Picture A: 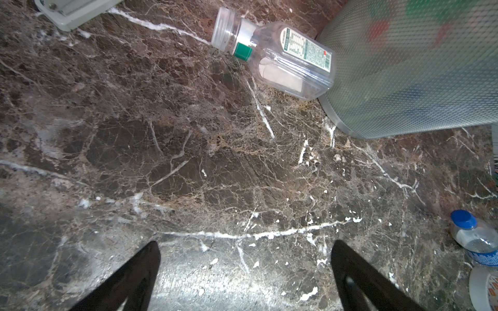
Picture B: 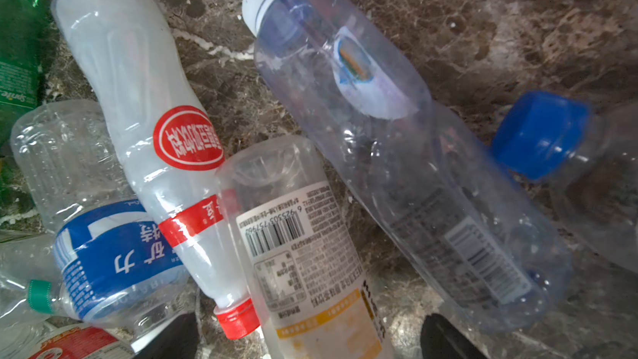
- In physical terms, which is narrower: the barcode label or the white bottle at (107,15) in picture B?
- The barcode label
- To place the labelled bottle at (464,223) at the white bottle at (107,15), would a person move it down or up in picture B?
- Up
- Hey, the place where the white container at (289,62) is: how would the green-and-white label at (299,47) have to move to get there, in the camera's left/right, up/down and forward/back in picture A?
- Left 1.3 cm, down 1.8 cm and back 0.3 cm
